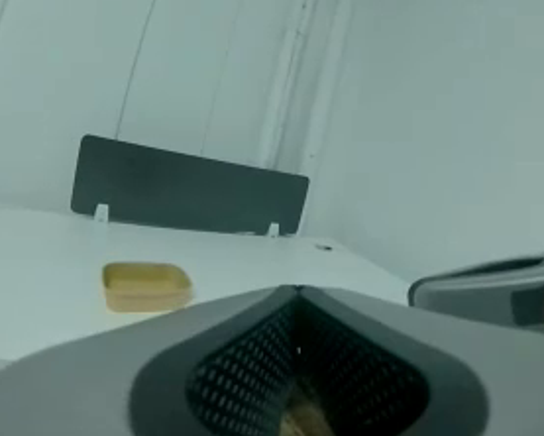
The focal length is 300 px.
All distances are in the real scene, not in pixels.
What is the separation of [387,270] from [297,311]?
41.56 inches

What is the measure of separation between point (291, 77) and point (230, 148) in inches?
14.26

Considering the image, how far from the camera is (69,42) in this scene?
72.3 centimetres

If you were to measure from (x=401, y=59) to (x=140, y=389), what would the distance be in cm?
129.8

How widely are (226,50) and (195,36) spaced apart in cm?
12.9

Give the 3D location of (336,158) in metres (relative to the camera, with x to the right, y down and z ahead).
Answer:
(0.283, -0.256, 1.254)

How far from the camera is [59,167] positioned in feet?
2.757

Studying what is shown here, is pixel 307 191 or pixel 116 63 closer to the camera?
pixel 116 63

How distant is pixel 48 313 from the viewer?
44.6cm

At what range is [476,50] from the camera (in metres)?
0.761

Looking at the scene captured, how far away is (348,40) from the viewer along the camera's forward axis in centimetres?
111.8

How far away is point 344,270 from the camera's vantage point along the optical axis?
997 mm

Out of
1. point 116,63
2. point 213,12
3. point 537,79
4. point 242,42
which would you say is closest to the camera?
point 537,79

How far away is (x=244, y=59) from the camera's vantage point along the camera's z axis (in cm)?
101.5

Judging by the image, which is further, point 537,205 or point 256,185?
point 256,185

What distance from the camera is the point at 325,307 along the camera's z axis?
0.102 m

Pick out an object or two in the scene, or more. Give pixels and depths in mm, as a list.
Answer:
- small tan container (148, 283): 633 mm

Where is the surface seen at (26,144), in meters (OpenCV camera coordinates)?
(-0.767, -0.184, 0.766)
